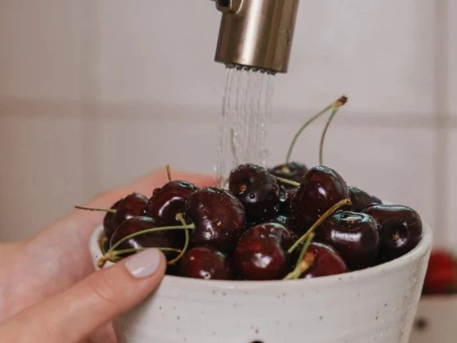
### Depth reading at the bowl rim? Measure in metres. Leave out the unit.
0.469

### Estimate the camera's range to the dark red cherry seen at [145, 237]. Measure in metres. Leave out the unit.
0.502

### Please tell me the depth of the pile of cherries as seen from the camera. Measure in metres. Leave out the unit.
0.487

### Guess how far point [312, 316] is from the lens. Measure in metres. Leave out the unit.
0.478

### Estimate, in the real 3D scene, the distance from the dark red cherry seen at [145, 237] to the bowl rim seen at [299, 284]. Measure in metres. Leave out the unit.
0.072

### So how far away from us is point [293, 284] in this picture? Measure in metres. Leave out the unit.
0.468

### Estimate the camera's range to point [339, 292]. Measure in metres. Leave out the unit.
0.475

